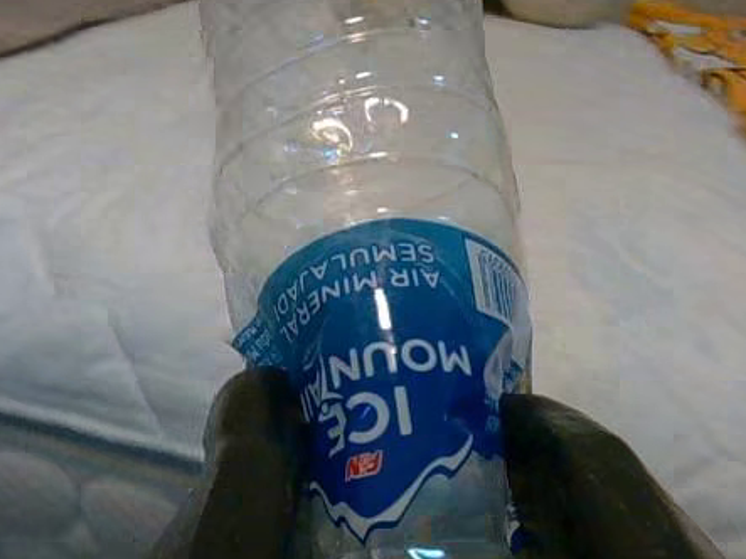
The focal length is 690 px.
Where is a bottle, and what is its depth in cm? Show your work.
Pixel: (367, 201)
Opposite edges: (248, 360), (528, 343)
Apparent span = √((528 - 248)² + (360 - 343)²) = 281 px
Actual span ≈ 4.3 cm
Distance = focal length × actual span / apparent span = 690 × 4.3 / 281 = 10.6 cm
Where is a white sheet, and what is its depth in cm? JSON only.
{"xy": [10, 260], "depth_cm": 43.7}
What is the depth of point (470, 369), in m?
0.091
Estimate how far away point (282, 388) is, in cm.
9.2
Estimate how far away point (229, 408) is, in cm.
8.5
